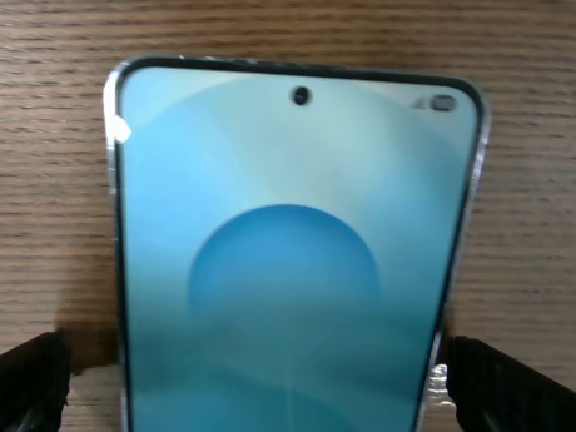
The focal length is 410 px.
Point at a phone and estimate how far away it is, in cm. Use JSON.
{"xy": [294, 168], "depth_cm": 7.6}
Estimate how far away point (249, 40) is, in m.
0.080
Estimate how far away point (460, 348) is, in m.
0.096
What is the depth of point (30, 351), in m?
0.081
